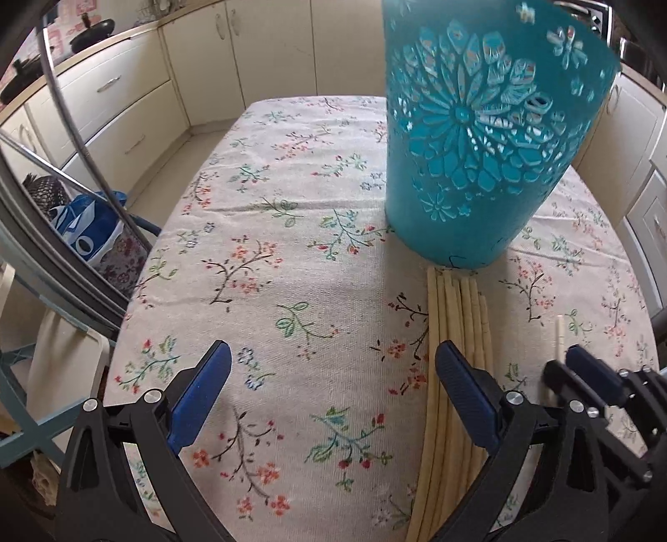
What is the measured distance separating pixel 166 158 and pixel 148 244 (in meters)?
0.911

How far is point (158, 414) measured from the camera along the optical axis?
2.24 inches

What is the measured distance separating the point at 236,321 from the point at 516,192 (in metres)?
0.161

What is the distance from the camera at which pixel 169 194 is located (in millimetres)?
920

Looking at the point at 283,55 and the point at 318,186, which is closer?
the point at 318,186

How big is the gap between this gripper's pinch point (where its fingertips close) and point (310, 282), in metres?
0.038

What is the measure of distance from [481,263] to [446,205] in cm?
5.8

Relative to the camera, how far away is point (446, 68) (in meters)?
0.066

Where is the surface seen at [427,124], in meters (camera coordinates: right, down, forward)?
(0.042, -0.064, 0.094)

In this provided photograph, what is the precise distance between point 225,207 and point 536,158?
0.208 meters

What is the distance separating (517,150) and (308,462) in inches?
6.45

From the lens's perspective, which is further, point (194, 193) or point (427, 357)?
point (194, 193)

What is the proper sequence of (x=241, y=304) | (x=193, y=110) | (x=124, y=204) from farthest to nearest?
(x=193, y=110) → (x=124, y=204) → (x=241, y=304)

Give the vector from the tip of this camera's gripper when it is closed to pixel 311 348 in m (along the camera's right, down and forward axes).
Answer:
(-0.011, 0.006, 0.000)

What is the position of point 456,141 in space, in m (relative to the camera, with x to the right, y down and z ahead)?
(0.052, -0.055, 0.089)

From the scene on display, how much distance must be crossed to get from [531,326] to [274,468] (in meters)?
0.173

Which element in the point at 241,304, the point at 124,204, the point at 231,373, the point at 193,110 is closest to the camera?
the point at 231,373

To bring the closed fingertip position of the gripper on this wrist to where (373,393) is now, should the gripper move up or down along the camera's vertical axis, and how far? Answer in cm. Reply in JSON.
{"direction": "down", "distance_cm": 2.6}

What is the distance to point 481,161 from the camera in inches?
3.47

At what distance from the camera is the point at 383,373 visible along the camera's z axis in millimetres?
122

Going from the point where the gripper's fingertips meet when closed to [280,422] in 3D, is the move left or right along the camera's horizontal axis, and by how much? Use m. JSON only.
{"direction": "left", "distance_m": 0.025}

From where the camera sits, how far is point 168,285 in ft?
0.495

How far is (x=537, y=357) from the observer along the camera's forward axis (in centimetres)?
11.7

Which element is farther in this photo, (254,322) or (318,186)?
(318,186)

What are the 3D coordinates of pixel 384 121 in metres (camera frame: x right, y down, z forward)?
(0.064, -0.184, 0.272)

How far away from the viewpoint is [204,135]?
1.176m

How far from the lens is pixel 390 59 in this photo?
89mm
